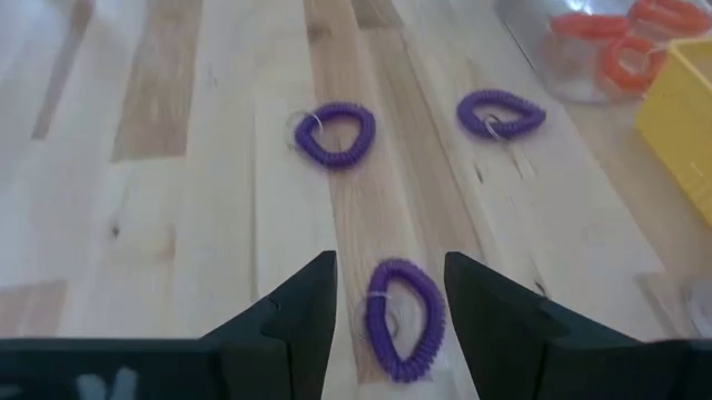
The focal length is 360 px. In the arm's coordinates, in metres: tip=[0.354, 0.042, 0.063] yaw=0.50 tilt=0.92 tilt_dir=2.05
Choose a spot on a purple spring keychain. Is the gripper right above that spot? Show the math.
Purple spring keychain: at (337, 160)
Going straight down, the gripper lands at: (375, 320)
Error right in the image ≈ -0.021 m
Error up in the image ≈ 0.093 m
Image right, in the arm's axes = (cos(yaw), sin(yaw)) = (cos(0.50), sin(0.50)) = (0.878, 0.479)
Image up, in the arm's axes = (-sin(yaw), cos(yaw)) = (-0.479, 0.878)
Move = error right × image right + error up × image up = -0.021 × (0.878, 0.479) + 0.093 × (-0.479, 0.878) = (-0.063, 0.072) m
New position = tip + move = (0.354, 0.042) + (-0.063, 0.072) = (0.291, 0.114) m
Distance to move = √((-0.063)² + 0.072²) = 0.096 m
Lined up (within 0.02 m)? 0.096 ≥ 0.02, so no
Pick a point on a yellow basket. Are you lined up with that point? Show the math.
Yellow basket: at (673, 121)
Going straight down, the gripper lands at: (375, 320)
Error right in the image ≈ 0.178 m
Error up in the image ≈ 0.111 m
Image right, in the arm's axes = (cos(yaw), sin(yaw)) = (cos(0.50), sin(0.50)) = (0.878, 0.479)
Image up, in the arm's axes = (-sin(yaw), cos(yaw)) = (-0.479, 0.878)
Move = error right × image right + error up × image up = 0.178 × (0.878, 0.479) + 0.111 × (-0.479, 0.878) = (0.103, 0.183) m
New position = tip + move = (0.354, 0.042) + (0.103, 0.183) = (0.457, 0.225) m
Distance to move = √(0.103² + 0.183²) = 0.210 m
Lined up (within 0.02 m)? 0.210 ≥ 0.02, so no
